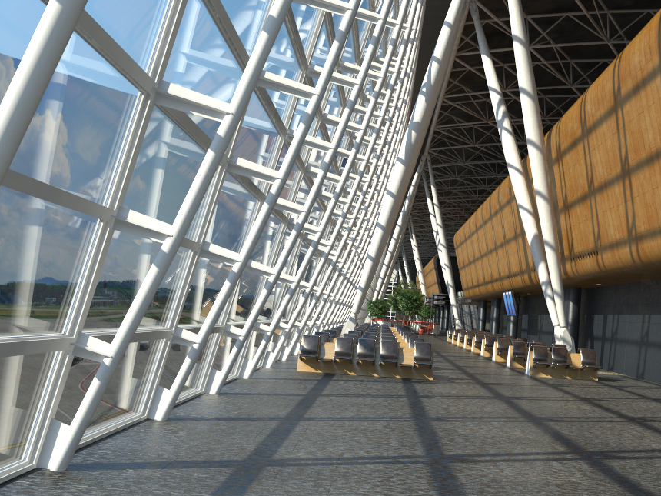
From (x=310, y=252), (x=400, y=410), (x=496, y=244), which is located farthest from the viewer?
(x=496, y=244)

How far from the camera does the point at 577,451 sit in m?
7.75

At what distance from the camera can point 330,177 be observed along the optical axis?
45.6 ft

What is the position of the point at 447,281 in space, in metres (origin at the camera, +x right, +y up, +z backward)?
(10.06, -2.90, -57.81)

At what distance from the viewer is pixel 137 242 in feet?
21.9

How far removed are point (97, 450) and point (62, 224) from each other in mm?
2506

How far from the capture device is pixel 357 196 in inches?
870

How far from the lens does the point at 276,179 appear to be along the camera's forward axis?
847 centimetres

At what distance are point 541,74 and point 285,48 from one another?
38.3m

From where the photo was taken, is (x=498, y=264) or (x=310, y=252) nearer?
(x=310, y=252)

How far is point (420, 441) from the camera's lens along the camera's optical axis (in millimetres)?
7822

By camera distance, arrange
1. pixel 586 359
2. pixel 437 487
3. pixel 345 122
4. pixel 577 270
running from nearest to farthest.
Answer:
pixel 437 487 < pixel 345 122 < pixel 586 359 < pixel 577 270

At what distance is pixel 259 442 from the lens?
7.26 m

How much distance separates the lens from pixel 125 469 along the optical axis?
5.78 meters

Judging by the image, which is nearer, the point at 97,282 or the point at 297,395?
the point at 97,282

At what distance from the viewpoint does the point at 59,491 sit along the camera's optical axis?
16.5 ft

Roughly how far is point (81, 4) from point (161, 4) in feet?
9.06

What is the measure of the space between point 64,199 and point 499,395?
1042 cm

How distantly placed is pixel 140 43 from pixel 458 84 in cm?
4102

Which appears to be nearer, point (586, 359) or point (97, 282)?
point (97, 282)

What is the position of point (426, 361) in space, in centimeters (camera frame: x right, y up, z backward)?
(228, -268, -1587)

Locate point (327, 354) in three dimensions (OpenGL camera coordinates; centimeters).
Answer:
(-8, -257, -1617)

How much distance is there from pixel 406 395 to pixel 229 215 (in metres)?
5.04
